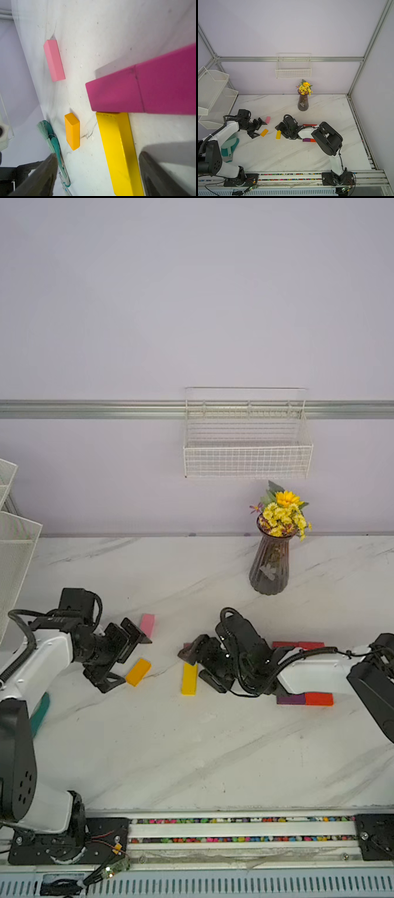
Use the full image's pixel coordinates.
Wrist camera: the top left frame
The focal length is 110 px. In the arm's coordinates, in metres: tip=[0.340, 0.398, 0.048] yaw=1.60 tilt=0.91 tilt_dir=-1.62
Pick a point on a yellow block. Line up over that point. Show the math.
Yellow block: at (119, 152)
Where the gripper would land: (114, 147)
Offset right in the image ≈ 0.006 m
Offset up in the image ≈ -0.001 m
Image right, in the arm's axes = (cos(yaw), sin(yaw)) = (cos(1.60), sin(1.60)) = (-0.029, 1.000)
Image up, in the arm's axes = (-sin(yaw), cos(yaw)) = (-1.000, -0.029)
Move = offset right * image right + offset up * image up = 0.006 * (-0.029, 1.000) + (-0.001) * (-1.000, -0.029) = (0.001, 0.006) m
Target = tip + move = (0.340, 0.398) + (0.001, 0.006) = (0.341, 0.404) m
Length of the move = sqrt(0.001^2 + 0.006^2) = 0.006 m
Lined up already (within 0.02 m)? 0.006 < 0.02, so yes
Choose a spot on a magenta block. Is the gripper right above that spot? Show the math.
Magenta block: at (180, 88)
Where the gripper would land: (114, 147)
Offset right in the image ≈ 0.038 m
Offset up in the image ≈ 0.067 m
Image right, in the arm's axes = (cos(yaw), sin(yaw)) = (cos(1.60), sin(1.60)) = (-0.029, 1.000)
Image up, in the arm's axes = (-sin(yaw), cos(yaw)) = (-1.000, -0.029)
Move = offset right * image right + offset up * image up = 0.038 * (-0.029, 1.000) + 0.067 * (-1.000, -0.029) = (-0.068, 0.036) m
Target = tip + move = (0.340, 0.398) + (-0.068, 0.036) = (0.272, 0.434) m
Length of the move = sqrt((-0.068)^2 + 0.036^2) = 0.077 m
Lined up (within 0.02 m)? 0.077 >= 0.02, so no
